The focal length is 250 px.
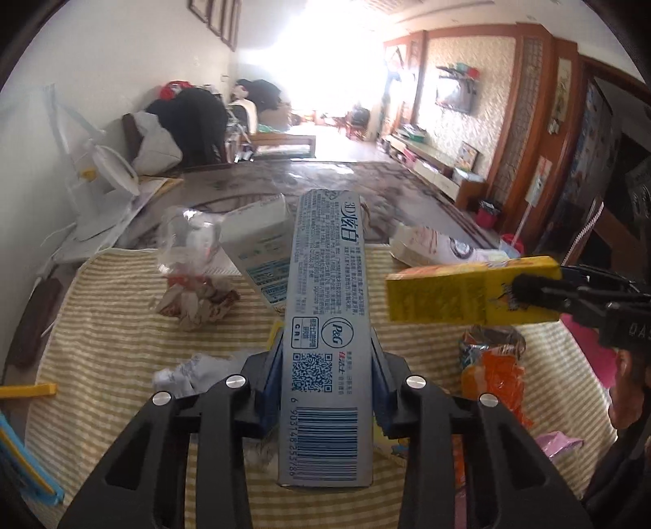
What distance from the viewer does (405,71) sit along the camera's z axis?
121.12 inches

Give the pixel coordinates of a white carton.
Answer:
(256, 236)

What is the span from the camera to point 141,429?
0.05 meters

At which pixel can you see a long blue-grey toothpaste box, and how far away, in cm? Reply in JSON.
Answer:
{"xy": [328, 293], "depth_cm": 11.0}

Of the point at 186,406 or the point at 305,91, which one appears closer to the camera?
the point at 186,406

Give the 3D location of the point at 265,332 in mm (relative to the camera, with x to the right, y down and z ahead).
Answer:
(-59, 57, 236)

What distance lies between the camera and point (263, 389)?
7.7 centimetres

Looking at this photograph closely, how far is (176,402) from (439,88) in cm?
392.6

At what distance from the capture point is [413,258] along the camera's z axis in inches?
11.58

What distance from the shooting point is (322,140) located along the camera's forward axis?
150.65 inches

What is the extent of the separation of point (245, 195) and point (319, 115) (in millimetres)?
4897

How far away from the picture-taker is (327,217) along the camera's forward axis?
0.13m

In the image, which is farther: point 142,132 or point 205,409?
point 142,132

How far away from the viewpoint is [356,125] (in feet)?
14.00

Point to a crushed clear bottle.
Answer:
[189, 239]

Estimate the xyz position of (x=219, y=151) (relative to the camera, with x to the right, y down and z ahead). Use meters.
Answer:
(-0.390, -0.454, 0.785)

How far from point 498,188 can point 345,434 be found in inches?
110.67

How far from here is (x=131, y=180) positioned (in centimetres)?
40.2

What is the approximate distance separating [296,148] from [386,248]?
1822 mm

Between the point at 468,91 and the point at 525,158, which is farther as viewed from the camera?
the point at 468,91

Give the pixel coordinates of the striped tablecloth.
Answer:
[101, 338]
